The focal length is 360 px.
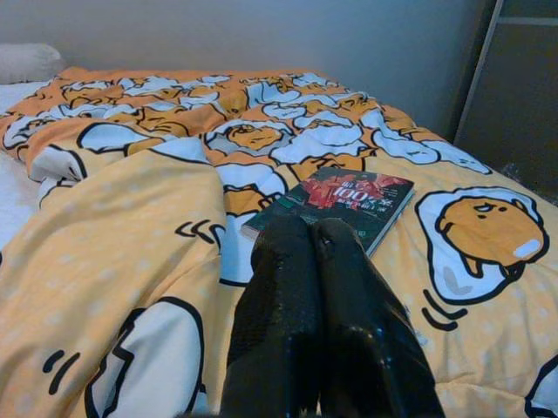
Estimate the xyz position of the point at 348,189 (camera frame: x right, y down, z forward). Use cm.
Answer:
(8.8, -2.5, 46.3)

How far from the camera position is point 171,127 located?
64.3cm

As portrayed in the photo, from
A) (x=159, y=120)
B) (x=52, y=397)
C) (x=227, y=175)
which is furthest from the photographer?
(x=159, y=120)

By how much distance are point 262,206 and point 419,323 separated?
22.1cm

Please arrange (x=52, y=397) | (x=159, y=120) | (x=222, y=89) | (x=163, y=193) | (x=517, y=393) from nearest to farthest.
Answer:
1. (x=52, y=397)
2. (x=517, y=393)
3. (x=163, y=193)
4. (x=159, y=120)
5. (x=222, y=89)

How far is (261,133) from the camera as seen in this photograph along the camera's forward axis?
0.687 meters

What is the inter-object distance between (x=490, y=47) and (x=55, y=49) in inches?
58.53

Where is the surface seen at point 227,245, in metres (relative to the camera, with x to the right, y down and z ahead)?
(-0.055, 0.039, 0.372)

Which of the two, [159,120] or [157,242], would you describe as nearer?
[157,242]

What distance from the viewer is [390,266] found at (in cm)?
34.3

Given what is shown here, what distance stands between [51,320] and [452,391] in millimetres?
292

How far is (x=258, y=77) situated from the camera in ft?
3.730

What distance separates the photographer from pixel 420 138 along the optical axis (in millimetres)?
672

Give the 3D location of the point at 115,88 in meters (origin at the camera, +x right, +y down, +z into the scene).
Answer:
(-0.440, -0.321, 0.942)

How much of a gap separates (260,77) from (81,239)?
944mm

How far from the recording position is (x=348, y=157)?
0.571 m

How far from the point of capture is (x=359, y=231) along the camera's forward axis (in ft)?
1.244

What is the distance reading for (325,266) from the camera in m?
0.073

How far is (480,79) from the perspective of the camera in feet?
4.376

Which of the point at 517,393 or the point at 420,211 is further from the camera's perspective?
the point at 420,211

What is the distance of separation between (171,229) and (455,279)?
0.887 feet

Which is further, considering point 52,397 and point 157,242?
point 157,242

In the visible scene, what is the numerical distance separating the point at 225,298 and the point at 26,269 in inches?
6.52
